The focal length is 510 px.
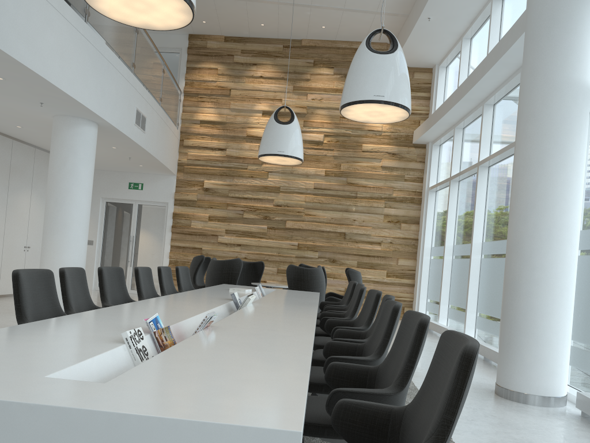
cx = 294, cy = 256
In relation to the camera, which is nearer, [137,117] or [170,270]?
[170,270]

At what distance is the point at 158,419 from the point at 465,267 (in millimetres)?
9033

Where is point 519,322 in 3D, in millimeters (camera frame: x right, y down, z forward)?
(2216, 641, 5031)

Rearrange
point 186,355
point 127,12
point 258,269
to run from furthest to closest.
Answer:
point 258,269
point 127,12
point 186,355

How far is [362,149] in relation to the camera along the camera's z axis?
41.1ft

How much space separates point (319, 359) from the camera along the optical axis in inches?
158

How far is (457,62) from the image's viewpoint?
11269 millimetres

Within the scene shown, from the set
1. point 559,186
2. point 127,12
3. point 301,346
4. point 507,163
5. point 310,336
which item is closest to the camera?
point 301,346

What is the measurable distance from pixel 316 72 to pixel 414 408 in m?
11.9

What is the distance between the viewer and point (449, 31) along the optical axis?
34.4 ft

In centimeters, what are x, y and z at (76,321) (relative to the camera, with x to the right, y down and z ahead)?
(-123, 36, 289)

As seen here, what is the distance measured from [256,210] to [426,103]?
4.91 m

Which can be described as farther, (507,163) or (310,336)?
(507,163)

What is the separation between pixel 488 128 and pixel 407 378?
25.2 ft

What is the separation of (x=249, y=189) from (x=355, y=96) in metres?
6.99

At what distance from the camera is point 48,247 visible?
778 cm

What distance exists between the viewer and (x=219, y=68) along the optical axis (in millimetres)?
12881

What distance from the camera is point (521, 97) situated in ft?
17.3

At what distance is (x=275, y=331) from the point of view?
124 inches

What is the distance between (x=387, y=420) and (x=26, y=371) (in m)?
1.34

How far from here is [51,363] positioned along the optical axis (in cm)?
185

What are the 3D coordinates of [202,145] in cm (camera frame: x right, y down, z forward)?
(-233, -282, 1287)

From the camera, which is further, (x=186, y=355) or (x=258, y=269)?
(x=258, y=269)
